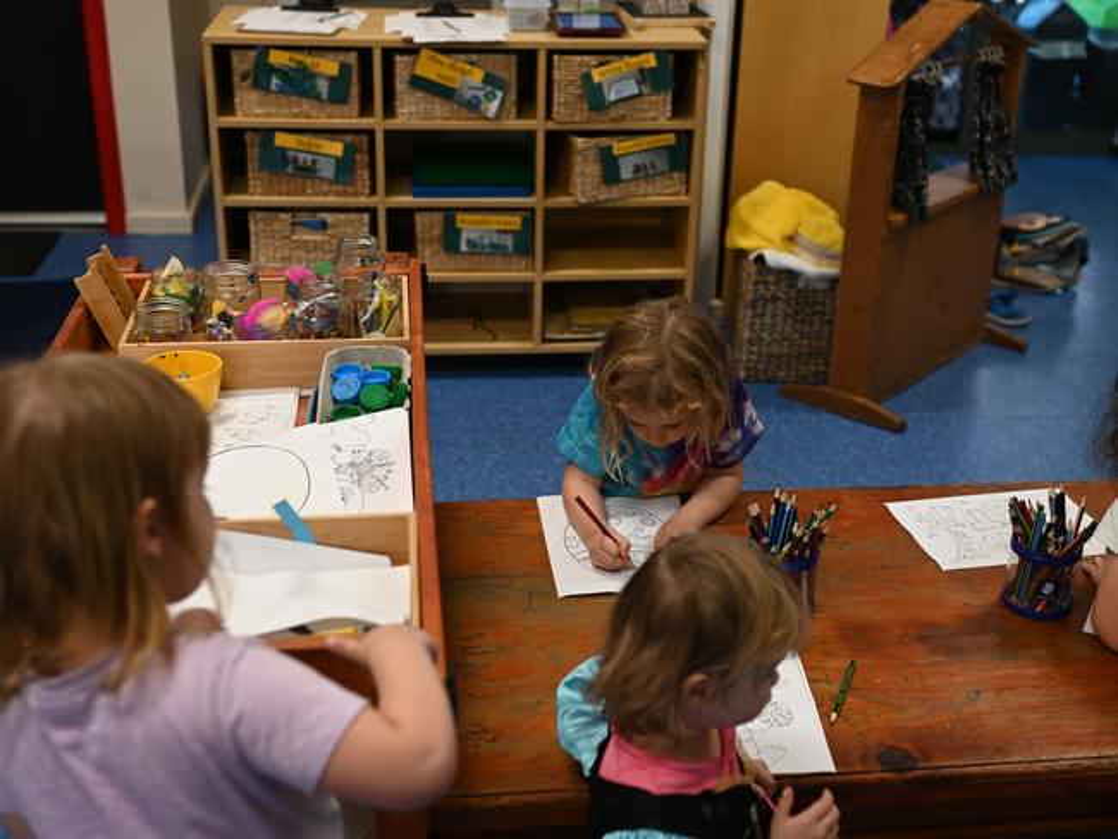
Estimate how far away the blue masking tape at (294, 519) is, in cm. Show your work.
Opposite edges: (280, 499), (311, 543)
True size ≈ 6.7 cm
Size in pixels = √((311 - 280)² + (543 - 499)²) = 54 px
Focal length ≈ 1260 px
Depth = focal length × true size / size in pixels = 1260 × 6.7 / 54 = 156.3 cm
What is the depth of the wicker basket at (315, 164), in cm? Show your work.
Opposite edges: (246, 162), (370, 165)
True size ≈ 37.1 cm
Size in pixels = √((370 - 246)² + (165 - 162)²) = 124 px
Depth = focal length × true size / size in pixels = 1260 × 37.1 / 124 = 377.0 cm
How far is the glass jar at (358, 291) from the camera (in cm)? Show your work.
Opposite edges: (345, 237), (363, 335)
True size ≈ 17.9 cm
Size in pixels = √((363 - 345)² + (335 - 237)²) = 100 px
Depth = focal length × true size / size in pixels = 1260 × 17.9 / 100 = 225.5 cm
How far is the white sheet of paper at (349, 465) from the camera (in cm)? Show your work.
Opposite edges: (289, 437), (411, 438)
True size ≈ 18.0 cm
Size in pixels = √((411 - 289)² + (438 - 437)²) = 122 px
Depth = focal length × true size / size in pixels = 1260 × 18.0 / 122 = 185.9 cm
